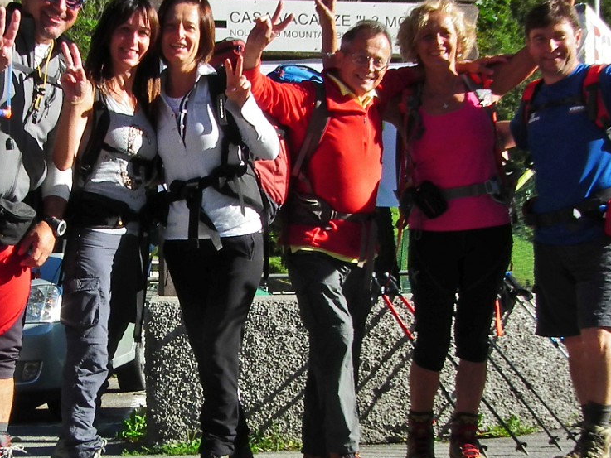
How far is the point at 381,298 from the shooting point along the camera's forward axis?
20.0ft

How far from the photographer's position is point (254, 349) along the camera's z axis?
588 cm

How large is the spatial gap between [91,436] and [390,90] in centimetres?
186

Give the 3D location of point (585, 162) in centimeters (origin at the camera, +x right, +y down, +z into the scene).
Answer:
(111, -26, 488)

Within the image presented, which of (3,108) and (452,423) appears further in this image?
(452,423)

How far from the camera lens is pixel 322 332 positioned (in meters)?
4.75

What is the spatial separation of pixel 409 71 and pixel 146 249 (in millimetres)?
1378

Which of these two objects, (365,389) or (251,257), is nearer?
(251,257)

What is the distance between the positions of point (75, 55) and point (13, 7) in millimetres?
285

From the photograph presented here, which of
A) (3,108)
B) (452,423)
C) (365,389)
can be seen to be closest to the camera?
(3,108)

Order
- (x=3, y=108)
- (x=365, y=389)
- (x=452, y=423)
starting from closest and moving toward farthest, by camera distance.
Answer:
(x=3, y=108) → (x=452, y=423) → (x=365, y=389)

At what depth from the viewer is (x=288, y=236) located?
481 centimetres

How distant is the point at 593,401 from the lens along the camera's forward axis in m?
4.90

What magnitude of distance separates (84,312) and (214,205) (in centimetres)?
61

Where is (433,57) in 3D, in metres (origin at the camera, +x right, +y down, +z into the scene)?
(0.53, -0.71, 5.07)

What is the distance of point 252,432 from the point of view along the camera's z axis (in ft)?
19.3

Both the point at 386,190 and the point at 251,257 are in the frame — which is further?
the point at 386,190

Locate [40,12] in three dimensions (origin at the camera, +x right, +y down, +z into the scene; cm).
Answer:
(-97, -79, 449)

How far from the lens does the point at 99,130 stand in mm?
4534

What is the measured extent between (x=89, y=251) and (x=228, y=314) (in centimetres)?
57

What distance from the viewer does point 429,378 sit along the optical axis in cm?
512

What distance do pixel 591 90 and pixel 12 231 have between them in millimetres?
2291

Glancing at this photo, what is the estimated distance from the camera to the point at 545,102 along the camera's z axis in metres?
4.96
